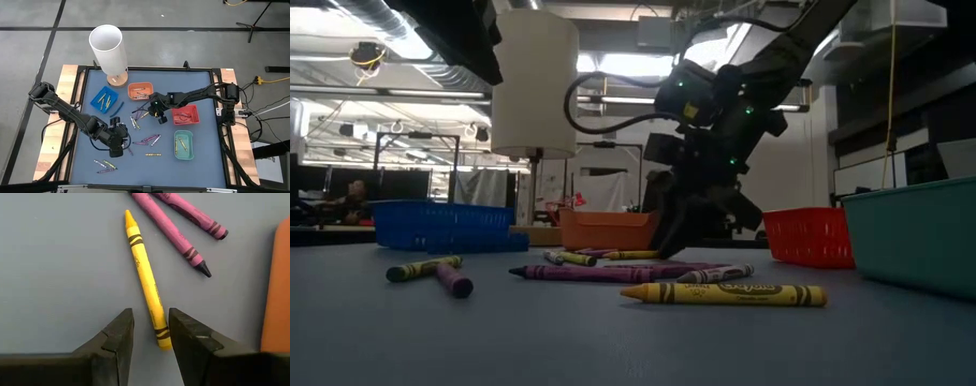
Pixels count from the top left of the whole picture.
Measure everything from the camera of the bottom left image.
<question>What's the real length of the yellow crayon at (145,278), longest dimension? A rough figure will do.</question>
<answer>My estimate is 9 centimetres.</answer>
